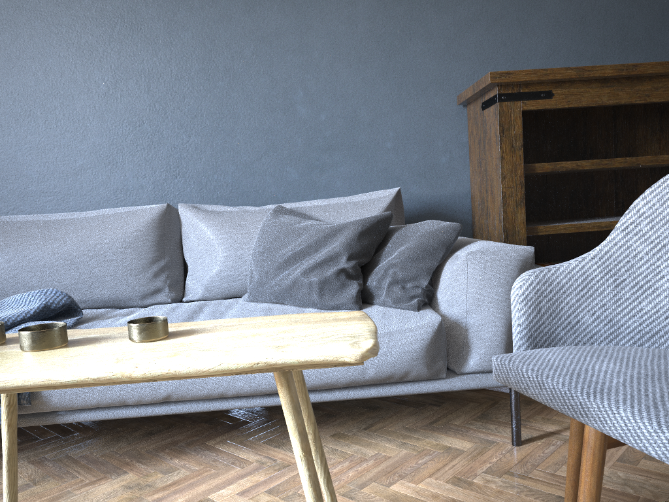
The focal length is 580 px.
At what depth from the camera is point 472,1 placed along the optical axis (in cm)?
246

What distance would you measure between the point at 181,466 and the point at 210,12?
1.79m

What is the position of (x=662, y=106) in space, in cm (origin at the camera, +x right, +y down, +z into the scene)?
(141, -66, 249)

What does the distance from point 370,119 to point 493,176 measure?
0.61 m

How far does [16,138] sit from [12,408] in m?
1.77

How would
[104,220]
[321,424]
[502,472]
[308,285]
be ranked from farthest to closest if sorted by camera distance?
[104,220]
[321,424]
[308,285]
[502,472]

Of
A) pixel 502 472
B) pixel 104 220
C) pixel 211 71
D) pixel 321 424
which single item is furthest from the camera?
pixel 211 71

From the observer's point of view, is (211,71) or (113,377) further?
(211,71)

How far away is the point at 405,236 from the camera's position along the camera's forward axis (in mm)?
1851

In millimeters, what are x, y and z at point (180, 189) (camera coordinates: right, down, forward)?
(-658, -301, 2478)

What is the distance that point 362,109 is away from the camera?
2.48 metres

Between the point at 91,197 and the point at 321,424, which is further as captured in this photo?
the point at 91,197

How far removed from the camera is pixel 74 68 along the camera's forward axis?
2.41 m

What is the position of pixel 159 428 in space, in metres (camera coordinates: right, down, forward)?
(-0.62, 0.60, 2.05)

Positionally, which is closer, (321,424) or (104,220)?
(321,424)

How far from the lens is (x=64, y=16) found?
7.85ft

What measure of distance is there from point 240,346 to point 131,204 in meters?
1.82

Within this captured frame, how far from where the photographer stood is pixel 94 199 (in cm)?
247

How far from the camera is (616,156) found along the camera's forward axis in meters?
2.50

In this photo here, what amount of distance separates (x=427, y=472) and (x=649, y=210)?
2.88 ft

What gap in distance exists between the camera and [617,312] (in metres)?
1.24

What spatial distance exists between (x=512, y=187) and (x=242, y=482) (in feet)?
4.46

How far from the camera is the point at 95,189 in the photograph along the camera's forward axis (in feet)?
8.08
